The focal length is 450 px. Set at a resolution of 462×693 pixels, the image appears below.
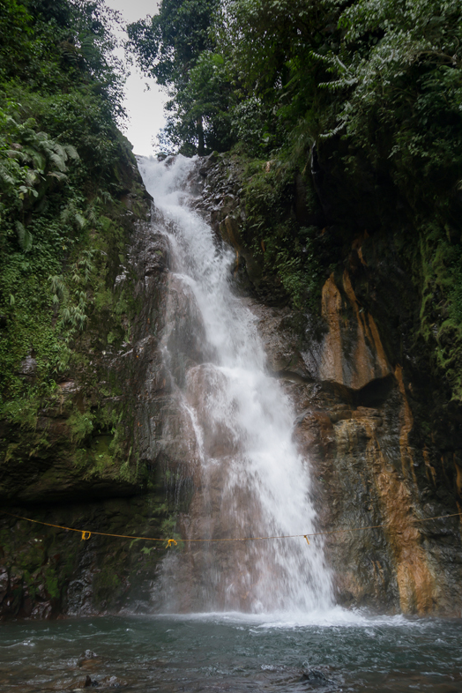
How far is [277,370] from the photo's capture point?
11999 millimetres

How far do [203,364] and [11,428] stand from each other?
16.0ft

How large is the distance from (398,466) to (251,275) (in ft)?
23.1

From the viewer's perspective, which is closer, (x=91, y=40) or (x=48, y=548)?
(x=48, y=548)

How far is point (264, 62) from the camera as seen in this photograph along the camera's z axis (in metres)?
12.1

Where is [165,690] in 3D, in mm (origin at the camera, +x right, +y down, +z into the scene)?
(-627, 3302, 4297)

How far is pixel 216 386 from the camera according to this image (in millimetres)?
11337

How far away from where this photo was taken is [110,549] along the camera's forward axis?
9098mm

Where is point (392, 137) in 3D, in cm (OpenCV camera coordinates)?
(306, -394, 846)

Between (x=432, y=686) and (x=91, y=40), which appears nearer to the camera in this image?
(x=432, y=686)

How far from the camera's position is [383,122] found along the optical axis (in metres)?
8.46

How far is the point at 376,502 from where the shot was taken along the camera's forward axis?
9487mm

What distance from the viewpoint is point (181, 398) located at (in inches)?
427

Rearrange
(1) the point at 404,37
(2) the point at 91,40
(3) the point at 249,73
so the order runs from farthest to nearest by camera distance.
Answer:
(2) the point at 91,40 > (3) the point at 249,73 > (1) the point at 404,37

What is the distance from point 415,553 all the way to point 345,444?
8.43 ft

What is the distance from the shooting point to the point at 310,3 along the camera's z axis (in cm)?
1035

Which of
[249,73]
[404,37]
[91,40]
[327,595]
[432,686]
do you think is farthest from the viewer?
[91,40]

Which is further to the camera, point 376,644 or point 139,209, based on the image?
point 139,209

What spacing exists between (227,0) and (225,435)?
1422cm

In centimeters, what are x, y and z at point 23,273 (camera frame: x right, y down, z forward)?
(-446, -156, 991)

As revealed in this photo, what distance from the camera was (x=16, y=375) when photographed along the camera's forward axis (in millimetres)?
8792

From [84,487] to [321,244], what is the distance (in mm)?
8153

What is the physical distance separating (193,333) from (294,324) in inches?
109
